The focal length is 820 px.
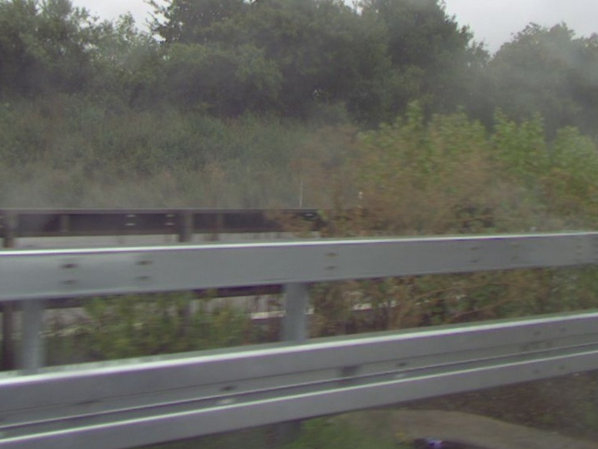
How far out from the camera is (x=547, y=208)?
7.55 m

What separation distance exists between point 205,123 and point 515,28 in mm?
26834

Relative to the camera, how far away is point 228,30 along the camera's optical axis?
37280 mm

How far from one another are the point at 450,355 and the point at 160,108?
30.4 meters

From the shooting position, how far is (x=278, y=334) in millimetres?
4100

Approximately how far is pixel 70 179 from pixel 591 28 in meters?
35.6

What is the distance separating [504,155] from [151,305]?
4.26 meters

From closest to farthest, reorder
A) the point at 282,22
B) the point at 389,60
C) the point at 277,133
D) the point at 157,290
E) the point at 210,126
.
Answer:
the point at 157,290 → the point at 210,126 → the point at 277,133 → the point at 282,22 → the point at 389,60

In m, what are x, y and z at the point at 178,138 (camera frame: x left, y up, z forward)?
(4.67, 3.17, 31.09)

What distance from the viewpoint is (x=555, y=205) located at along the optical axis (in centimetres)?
764

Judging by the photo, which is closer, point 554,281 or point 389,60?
point 554,281

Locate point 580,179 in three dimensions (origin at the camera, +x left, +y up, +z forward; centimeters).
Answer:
(-242, 40, 772)

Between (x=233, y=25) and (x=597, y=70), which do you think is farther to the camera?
(x=597, y=70)

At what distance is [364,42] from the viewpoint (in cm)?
3917

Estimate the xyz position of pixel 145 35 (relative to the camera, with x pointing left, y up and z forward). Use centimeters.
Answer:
(623, 736, 3245)

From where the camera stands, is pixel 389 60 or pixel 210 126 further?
pixel 389 60

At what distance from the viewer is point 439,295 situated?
6879mm

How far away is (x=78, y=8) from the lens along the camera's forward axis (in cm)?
3205

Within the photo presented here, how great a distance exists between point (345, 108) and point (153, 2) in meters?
10.6

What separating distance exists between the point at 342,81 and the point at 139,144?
1444 centimetres

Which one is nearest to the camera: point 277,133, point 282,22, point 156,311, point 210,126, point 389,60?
point 156,311

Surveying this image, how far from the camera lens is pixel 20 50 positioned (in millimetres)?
29688

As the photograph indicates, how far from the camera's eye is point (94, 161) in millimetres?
28603
